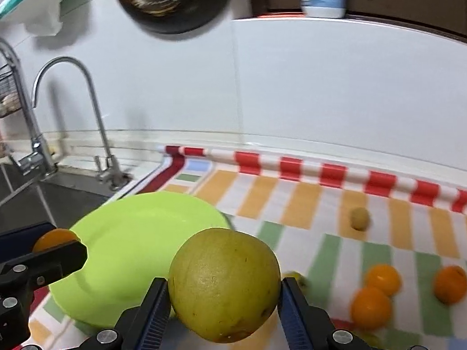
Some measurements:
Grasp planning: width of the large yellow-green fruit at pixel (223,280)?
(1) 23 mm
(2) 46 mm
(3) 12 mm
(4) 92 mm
(2)

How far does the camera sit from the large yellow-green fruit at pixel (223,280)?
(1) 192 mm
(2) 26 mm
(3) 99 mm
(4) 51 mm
(3)

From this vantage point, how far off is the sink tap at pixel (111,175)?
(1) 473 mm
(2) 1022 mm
(1)

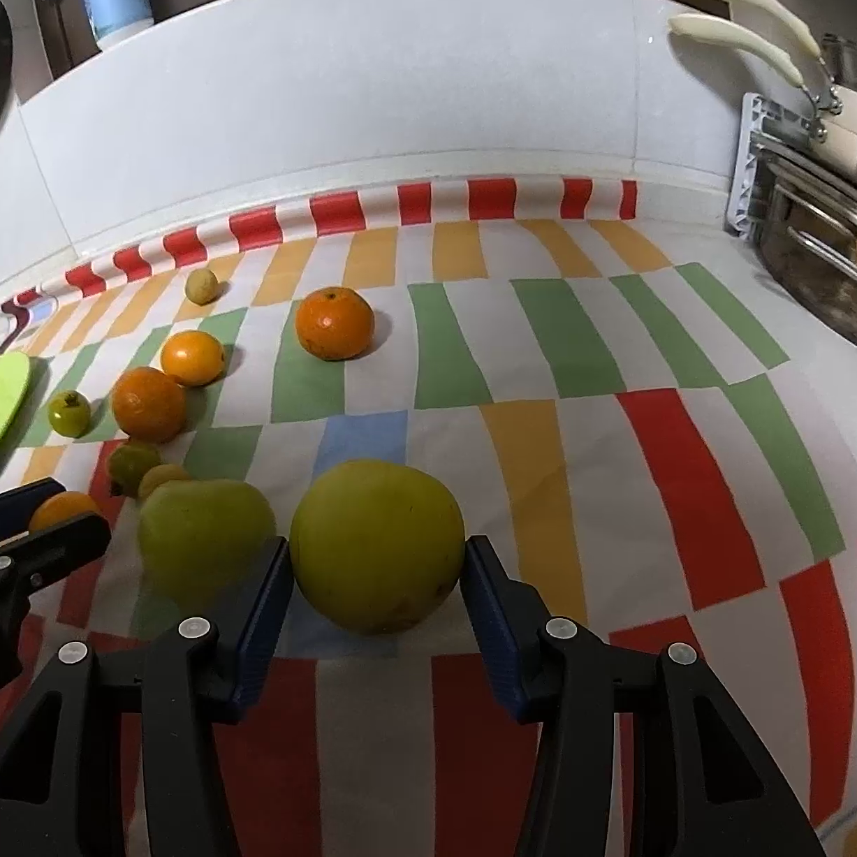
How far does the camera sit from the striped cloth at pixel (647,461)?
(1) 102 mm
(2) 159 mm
(2)

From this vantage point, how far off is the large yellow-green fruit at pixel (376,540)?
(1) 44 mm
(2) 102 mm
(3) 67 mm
(2)

